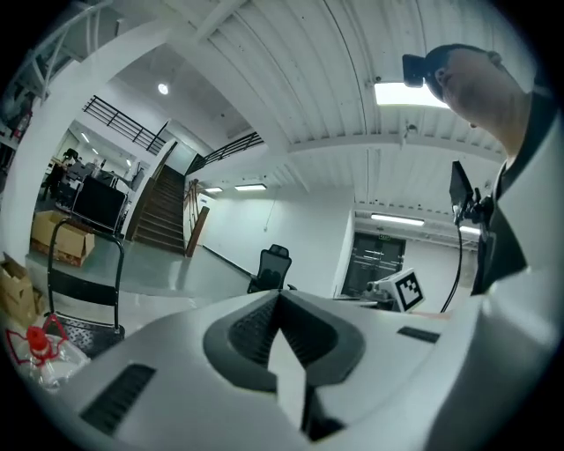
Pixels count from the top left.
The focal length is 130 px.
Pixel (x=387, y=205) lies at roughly 8.6 ft from the camera.
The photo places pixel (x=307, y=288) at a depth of 7.9 ft.
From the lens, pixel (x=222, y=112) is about 14.9 ft away.
